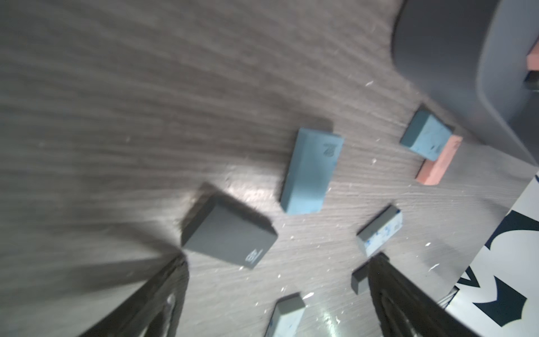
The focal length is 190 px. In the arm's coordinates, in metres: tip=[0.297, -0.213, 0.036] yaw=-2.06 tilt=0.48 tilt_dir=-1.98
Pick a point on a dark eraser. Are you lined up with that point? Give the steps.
Dark eraser: at (231, 233)
Going straight down, the gripper lands at: (263, 248)
Offset right in the image ≈ -0.016 m
Offset up in the image ≈ 0.017 m
Image right, in the arm's axes = (cos(yaw), sin(yaw)) = (cos(-2.06), sin(-2.06)) = (-0.470, -0.883)
Image up, in the arm's axes = (-sin(yaw), cos(yaw)) = (0.883, -0.470)
Move = offset right * image right + offset up * image up = -0.016 * (-0.470, -0.883) + 0.017 * (0.883, -0.470) = (0.023, 0.006) m
Goal = tip + move = (0.297, -0.213) + (0.023, 0.006) = (0.320, -0.207) m
Length of the move = sqrt(0.023^2 + 0.006^2) = 0.024 m
Lined up (within 0.02 m)? 0.024 >= 0.02, so no
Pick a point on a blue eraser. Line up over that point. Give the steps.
Blue eraser: at (319, 145)
Going straight down, the gripper lands at: (263, 248)
Offset right in the image ≈ 0.030 m
Offset up in the image ≈ 0.054 m
Image right, in the arm's axes = (cos(yaw), sin(yaw)) = (cos(-2.06), sin(-2.06)) = (-0.470, -0.883)
Image up, in the arm's axes = (-sin(yaw), cos(yaw)) = (0.883, -0.470)
Move = offset right * image right + offset up * image up = 0.030 * (-0.470, -0.883) + 0.054 * (0.883, -0.470) = (0.034, -0.052) m
Goal = tip + move = (0.297, -0.213) + (0.034, -0.052) = (0.331, -0.265) m
Length of the move = sqrt(0.034^2 + (-0.052)^2) = 0.062 m
Lined up already (within 0.02 m)? 0.062 >= 0.02, so no
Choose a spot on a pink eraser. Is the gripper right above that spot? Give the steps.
Pink eraser: at (433, 170)
Going straight down, the gripper lands at: (263, 248)
Offset right in the image ≈ 0.159 m
Offset up in the image ≈ 0.011 m
Image right, in the arm's axes = (cos(yaw), sin(yaw)) = (cos(-2.06), sin(-2.06)) = (-0.470, -0.883)
Image up, in the arm's axes = (-sin(yaw), cos(yaw)) = (0.883, -0.470)
Move = offset right * image right + offset up * image up = 0.159 * (-0.470, -0.883) + 0.011 * (0.883, -0.470) = (-0.065, -0.146) m
Goal = tip + move = (0.297, -0.213) + (-0.065, -0.146) = (0.232, -0.359) m
Length of the move = sqrt((-0.065)^2 + (-0.146)^2) = 0.160 m
Lined up (within 0.02 m)? 0.160 >= 0.02, so no
